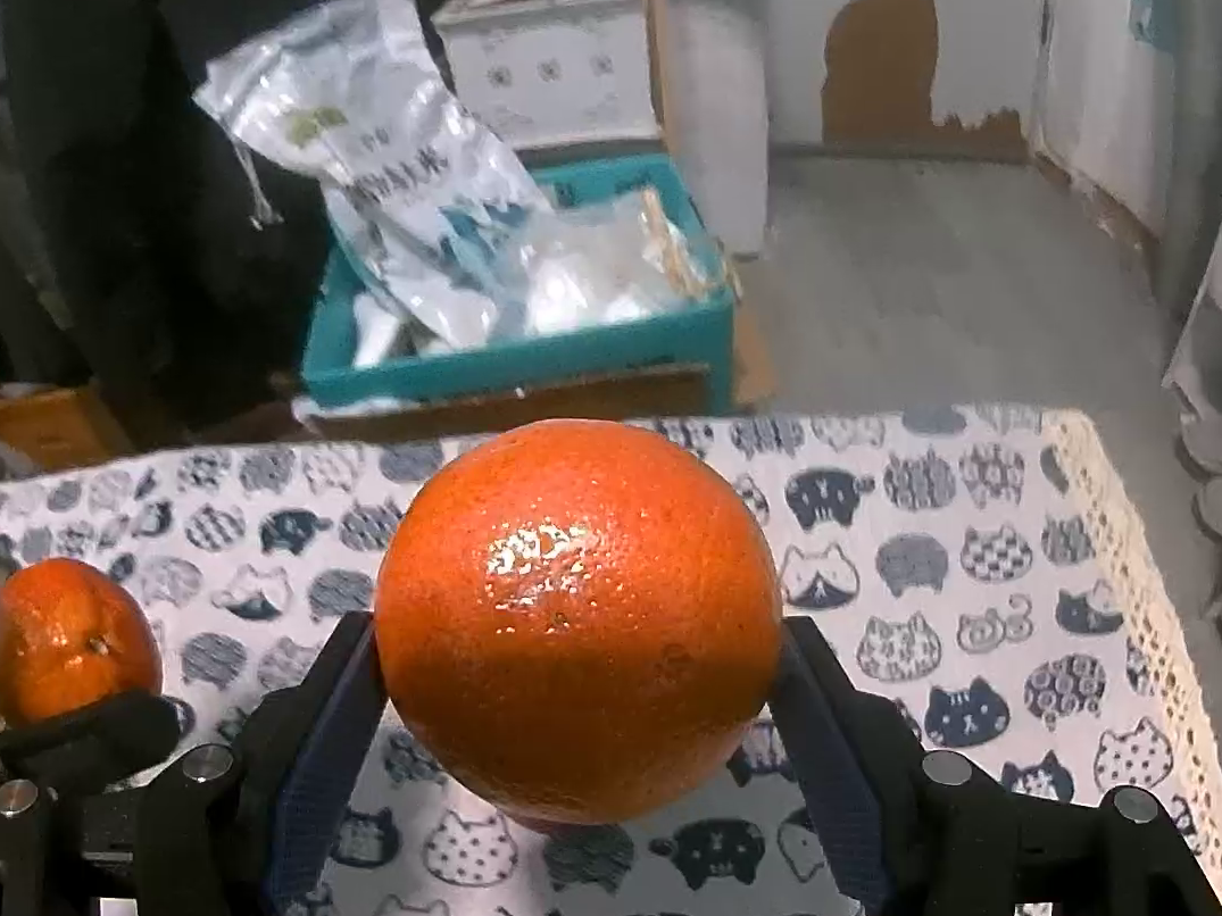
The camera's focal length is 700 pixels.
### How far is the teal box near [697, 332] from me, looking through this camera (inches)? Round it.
roughly 21 inches

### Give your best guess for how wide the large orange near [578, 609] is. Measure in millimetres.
roughly 61 millimetres

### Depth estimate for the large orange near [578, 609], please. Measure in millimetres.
roughly 90 millimetres

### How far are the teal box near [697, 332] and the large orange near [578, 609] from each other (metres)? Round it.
roughly 0.46 metres

